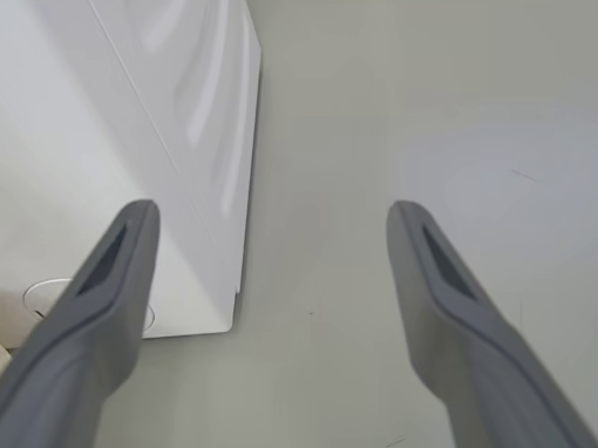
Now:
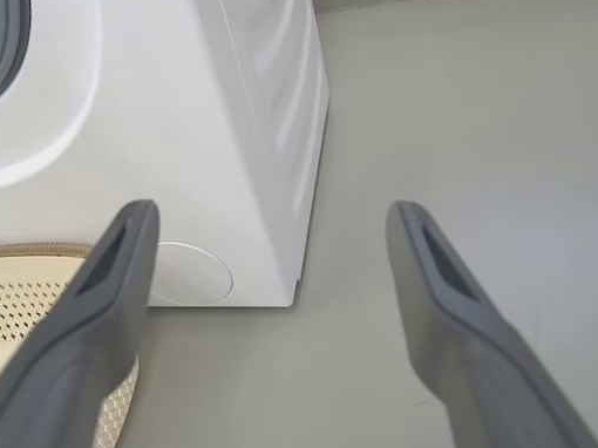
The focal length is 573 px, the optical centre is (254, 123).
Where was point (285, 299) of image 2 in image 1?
[220, 322]
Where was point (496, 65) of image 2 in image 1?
[447, 0]
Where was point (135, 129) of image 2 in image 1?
out of view
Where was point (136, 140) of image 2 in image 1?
out of view
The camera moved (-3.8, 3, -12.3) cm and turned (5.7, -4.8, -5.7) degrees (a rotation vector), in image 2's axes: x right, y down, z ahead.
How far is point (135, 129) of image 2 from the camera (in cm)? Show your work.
Match in image 1: out of view, so can't triangulate
Depth by eye ≈ 46.0 cm
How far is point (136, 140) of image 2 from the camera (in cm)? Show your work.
Match in image 1: out of view, so can't triangulate
Depth by eye ≈ 46.7 cm
